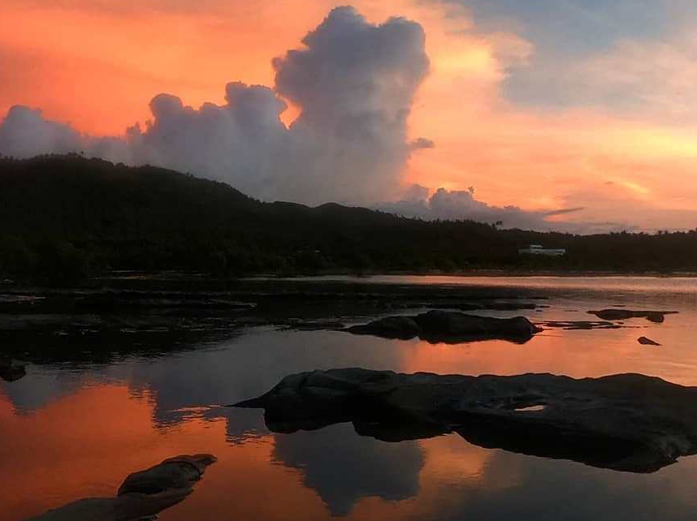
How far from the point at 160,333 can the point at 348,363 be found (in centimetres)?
1331

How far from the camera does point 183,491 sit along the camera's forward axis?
1325 centimetres

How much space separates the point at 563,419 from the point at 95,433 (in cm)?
1106

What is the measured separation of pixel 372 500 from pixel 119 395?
11.8 m

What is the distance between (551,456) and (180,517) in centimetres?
845

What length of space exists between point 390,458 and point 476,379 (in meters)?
5.17

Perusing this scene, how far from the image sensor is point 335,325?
44417 millimetres

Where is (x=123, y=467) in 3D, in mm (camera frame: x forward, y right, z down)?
(15134, -4551, 4178)

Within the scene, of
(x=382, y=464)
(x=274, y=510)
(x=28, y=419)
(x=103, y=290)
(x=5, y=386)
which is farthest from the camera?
(x=103, y=290)

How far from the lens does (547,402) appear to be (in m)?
18.3

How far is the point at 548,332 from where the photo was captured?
41.7 metres

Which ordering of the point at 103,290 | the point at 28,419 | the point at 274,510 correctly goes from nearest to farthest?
1. the point at 274,510
2. the point at 28,419
3. the point at 103,290

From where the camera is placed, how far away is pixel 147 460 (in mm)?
15622

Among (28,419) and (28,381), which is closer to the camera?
(28,419)

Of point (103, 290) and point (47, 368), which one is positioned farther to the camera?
point (103, 290)

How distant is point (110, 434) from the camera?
58.5ft

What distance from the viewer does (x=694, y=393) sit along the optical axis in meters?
18.2

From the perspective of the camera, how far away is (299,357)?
31794mm

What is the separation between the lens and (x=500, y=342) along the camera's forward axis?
125ft

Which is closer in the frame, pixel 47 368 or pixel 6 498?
pixel 6 498

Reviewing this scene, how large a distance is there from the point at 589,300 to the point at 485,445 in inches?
2172

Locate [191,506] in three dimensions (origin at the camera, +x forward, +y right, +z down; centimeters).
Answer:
(1262, -265, 416)

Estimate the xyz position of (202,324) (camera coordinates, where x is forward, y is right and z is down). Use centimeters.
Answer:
(4479, -867, 381)
